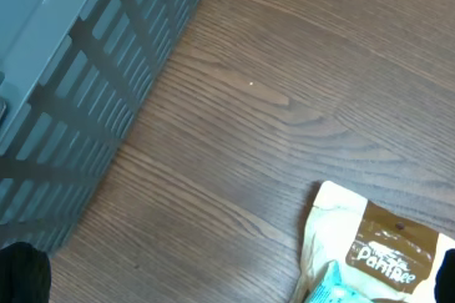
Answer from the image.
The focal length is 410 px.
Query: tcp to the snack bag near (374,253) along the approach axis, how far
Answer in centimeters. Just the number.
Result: 20
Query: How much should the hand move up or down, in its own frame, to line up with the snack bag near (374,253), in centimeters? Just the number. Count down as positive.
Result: 18
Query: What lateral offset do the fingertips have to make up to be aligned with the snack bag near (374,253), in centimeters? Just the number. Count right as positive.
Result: 12
